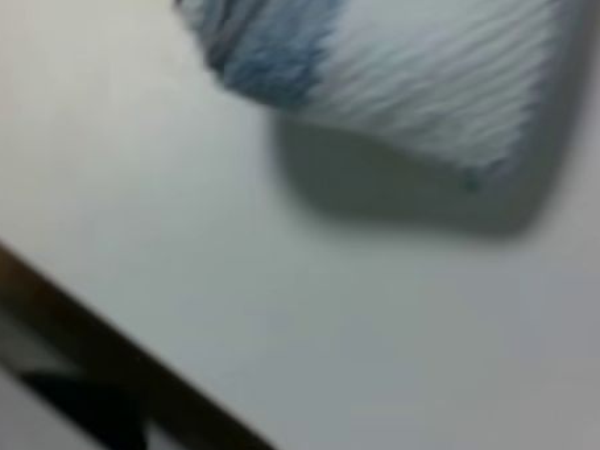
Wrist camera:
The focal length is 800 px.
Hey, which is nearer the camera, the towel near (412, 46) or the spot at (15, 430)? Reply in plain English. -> The towel near (412, 46), I think.
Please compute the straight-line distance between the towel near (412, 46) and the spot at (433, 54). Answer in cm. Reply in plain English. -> It's about 0.9 cm.
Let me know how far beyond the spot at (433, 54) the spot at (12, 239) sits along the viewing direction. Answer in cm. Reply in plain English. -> About 8.6 cm.
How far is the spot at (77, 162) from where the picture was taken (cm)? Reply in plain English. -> Roughly 42.3 cm from the viewpoint.
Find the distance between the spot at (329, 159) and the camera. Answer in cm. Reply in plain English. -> Roughly 40.8 cm.
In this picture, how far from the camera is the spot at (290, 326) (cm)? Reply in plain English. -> Around 39.3 cm.
